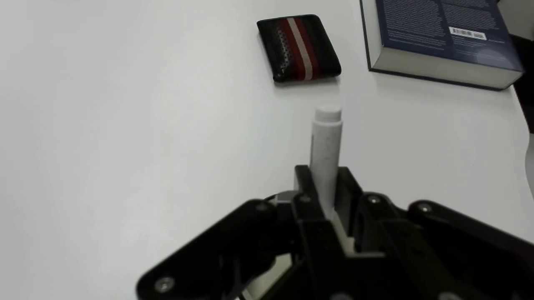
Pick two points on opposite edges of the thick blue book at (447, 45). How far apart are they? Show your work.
Physical size: about 20.8 cm
Edges: (366, 45), (512, 45)
Apparent size = 512 - 366 = 146 px
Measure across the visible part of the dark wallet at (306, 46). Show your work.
Physical size: about 8.7 cm
Edges: (266, 53), (330, 43)
Apparent size = sqrt((330 - 266)^2 + (53 - 43)^2) = 65 px
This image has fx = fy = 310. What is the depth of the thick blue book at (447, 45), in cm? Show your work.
Distance = focal length * physical size / apparent size = 310 * 20.8 / 146 = 44.2 cm
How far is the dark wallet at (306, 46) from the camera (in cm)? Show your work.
Distance = focal length * physical size / apparent size = 310 * 8.7 / 65 = 41.5 cm
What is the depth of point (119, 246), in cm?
27.8
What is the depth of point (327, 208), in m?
0.162
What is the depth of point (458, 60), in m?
0.407
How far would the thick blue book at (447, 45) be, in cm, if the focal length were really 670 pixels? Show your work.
Distance = focal length * physical size / apparent size = 670 * 20.8 / 146 = 95.5 cm
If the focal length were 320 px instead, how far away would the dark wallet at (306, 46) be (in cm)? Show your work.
Distance = focal length * physical size / apparent size = 320 * 8.7 / 65 = 42.8 cm
